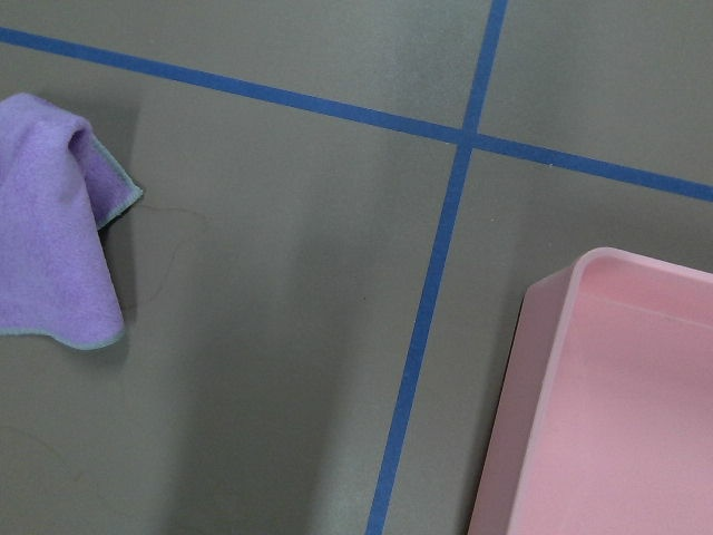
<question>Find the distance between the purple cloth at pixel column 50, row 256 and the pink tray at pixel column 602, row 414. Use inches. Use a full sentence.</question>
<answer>The segment joining the purple cloth at pixel column 50, row 256 and the pink tray at pixel column 602, row 414 has a length of 13.2 inches.</answer>
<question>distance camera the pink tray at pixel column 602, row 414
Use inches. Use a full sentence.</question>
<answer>The pink tray at pixel column 602, row 414 is at a depth of 12.5 inches.</answer>
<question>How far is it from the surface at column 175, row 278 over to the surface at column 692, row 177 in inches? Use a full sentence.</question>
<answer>A string stretched from the surface at column 175, row 278 to the surface at column 692, row 177 would measure 13.4 inches.</answer>
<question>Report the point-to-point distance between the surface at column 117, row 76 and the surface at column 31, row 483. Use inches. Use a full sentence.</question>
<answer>The estimated distance from the surface at column 31, row 483 to the surface at column 117, row 76 is 10.7 inches.</answer>
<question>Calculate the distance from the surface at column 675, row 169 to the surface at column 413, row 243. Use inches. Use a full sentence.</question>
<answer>The distance of the surface at column 675, row 169 from the surface at column 413, row 243 is about 6.9 inches.</answer>
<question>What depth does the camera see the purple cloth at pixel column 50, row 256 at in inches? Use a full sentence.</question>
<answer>The purple cloth at pixel column 50, row 256 appears at a camera distance of 11.0 inches.</answer>
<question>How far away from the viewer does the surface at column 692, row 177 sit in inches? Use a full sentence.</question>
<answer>The surface at column 692, row 177 has a depth from the camera of 13.0 inches.</answer>
